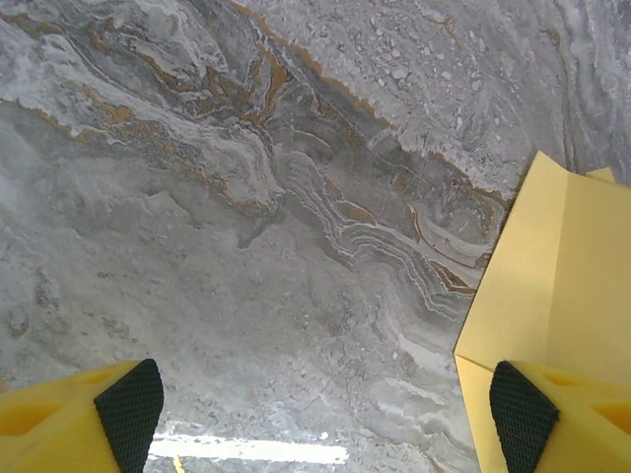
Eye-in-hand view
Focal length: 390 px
**I need the distance between the fingertips and the mustard-yellow paper plane at pixel 550,305.**
approximately 142 mm

